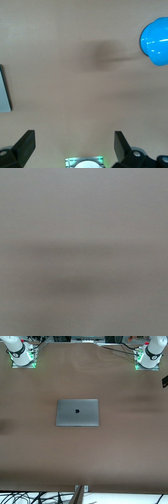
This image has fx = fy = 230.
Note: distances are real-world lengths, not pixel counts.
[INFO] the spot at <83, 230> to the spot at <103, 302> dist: 0.194 m.
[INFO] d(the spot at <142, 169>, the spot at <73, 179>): 0.153 m.
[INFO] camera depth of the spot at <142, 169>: 0.500 m.
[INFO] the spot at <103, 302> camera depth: 0.583 m.
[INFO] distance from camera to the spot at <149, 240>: 0.541 m.
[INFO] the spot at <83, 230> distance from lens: 0.536 m.
